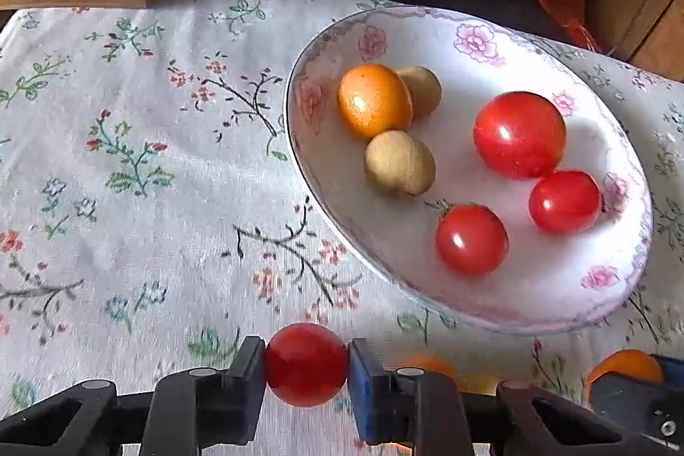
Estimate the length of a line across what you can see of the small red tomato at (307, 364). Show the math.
Actual size: about 2.6 cm
Opposite edges: (307, 323), (307, 407)
Size in pixels = 407 - 323 = 84 px
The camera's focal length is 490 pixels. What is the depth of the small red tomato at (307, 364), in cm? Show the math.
Depth = focal length * actual size / size in pixels = 490 * 2.6 / 84 = 15.2 cm
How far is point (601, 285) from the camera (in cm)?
18.1
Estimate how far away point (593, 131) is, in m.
0.23
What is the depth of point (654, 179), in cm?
25.4
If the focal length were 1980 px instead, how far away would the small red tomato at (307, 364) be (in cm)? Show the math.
Depth = focal length * actual size / size in pixels = 1980 * 2.6 / 84 = 61.3 cm
